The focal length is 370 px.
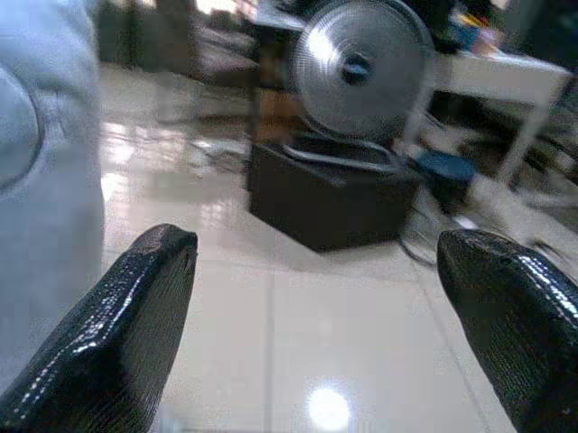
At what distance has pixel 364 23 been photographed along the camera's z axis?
1057 millimetres

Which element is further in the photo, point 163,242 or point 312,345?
point 312,345

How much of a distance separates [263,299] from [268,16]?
1012 millimetres

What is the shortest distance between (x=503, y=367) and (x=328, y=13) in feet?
3.843

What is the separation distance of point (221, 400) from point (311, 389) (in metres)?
0.211

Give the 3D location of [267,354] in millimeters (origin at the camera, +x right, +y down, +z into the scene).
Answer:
(-54, 364, 932)

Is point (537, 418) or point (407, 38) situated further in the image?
point (407, 38)

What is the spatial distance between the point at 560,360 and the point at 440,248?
0.150 ft

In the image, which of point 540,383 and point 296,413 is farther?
point 296,413

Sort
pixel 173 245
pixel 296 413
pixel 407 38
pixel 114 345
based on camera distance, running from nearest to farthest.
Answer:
pixel 114 345, pixel 173 245, pixel 296 413, pixel 407 38

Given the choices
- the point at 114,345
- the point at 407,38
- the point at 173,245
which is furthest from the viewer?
the point at 407,38

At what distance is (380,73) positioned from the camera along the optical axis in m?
1.074

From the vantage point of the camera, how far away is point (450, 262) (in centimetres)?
9.6

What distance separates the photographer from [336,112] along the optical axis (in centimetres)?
113.6

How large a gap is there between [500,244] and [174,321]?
76 mm

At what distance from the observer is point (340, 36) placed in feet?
3.538

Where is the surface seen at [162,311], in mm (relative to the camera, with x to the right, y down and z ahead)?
(-26, 21, 76)

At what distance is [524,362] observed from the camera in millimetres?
68

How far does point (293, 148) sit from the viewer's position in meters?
1.197

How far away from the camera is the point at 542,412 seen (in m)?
0.065

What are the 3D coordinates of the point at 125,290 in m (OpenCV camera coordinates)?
(-0.030, 0.014, 0.066)

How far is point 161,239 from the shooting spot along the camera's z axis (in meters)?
0.084

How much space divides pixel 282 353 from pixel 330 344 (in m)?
0.133
